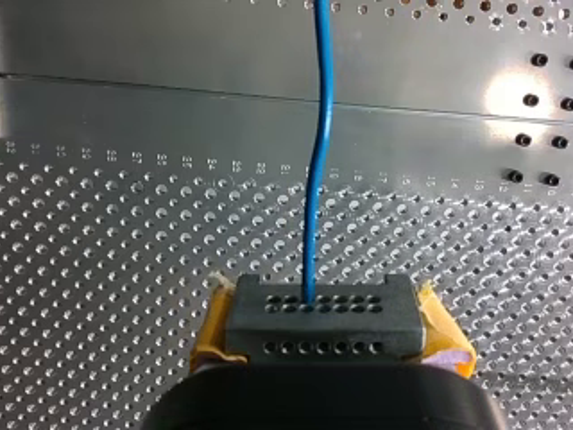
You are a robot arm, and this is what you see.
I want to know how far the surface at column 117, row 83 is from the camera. 16.9 inches
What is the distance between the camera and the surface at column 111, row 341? 19.3 inches
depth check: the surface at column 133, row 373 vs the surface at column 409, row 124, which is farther the surface at column 133, row 373
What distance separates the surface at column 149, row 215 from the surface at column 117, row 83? 4.2 inches
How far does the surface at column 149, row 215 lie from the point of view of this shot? 18.0 inches
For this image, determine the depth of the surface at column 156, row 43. 16.4 inches
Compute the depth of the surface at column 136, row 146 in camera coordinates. 17.3 inches
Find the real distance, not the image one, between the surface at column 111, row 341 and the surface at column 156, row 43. 10.2 inches
